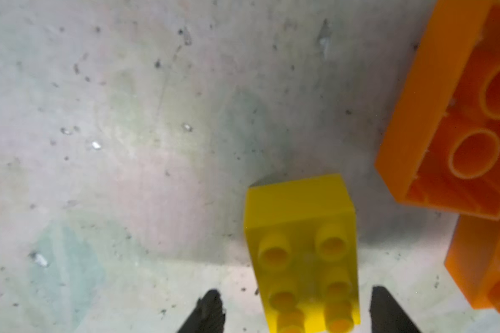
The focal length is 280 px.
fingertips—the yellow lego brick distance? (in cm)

approximately 2.8 cm

